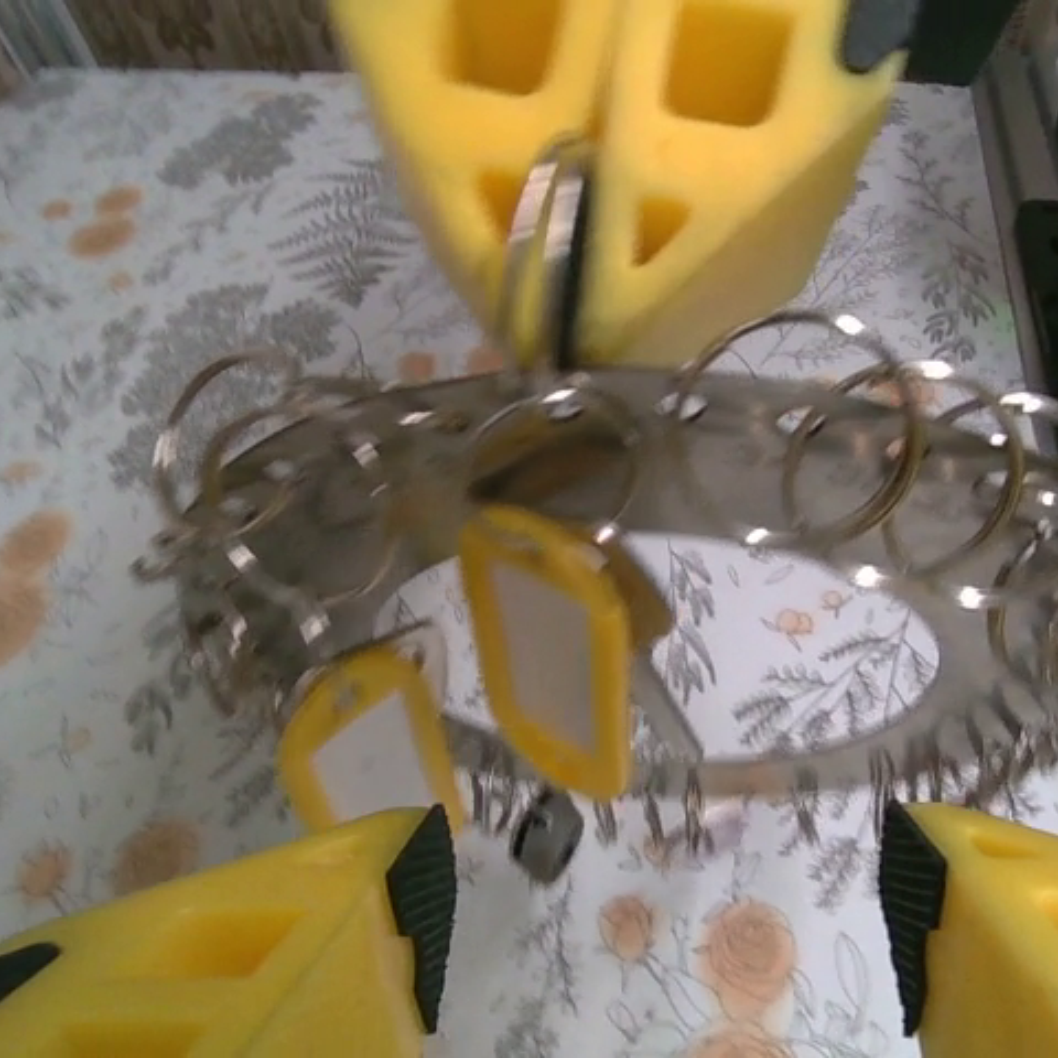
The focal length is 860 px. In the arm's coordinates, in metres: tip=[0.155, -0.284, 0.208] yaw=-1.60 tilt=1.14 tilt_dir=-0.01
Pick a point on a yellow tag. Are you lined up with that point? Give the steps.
Yellow tag: at (547, 605)
Where the gripper would land, going straight down: below the image
Offset right in the image ≈ -0.011 m
Offset up in the image ≈ 0.019 m
Image right, in the arm's axes = (cos(yaw), sin(yaw)) = (cos(-1.60), sin(-1.60)) = (-0.029, -1.000)
Image up, in the arm's axes = (-sin(yaw), cos(yaw)) = (1.000, -0.029)
Move = offset right × image right + offset up × image up = -0.011 × (-0.029, -1.000) + 0.019 × (1.000, -0.029) = (0.019, 0.010) m
Goal = tip + move = (0.155, -0.284) + (0.019, 0.010) = (0.174, -0.274) m
Length of the move = √(0.019² + 0.010²) = 0.021 m
Lined up (within 0.02 m)? 0.021 ≥ 0.02, so no
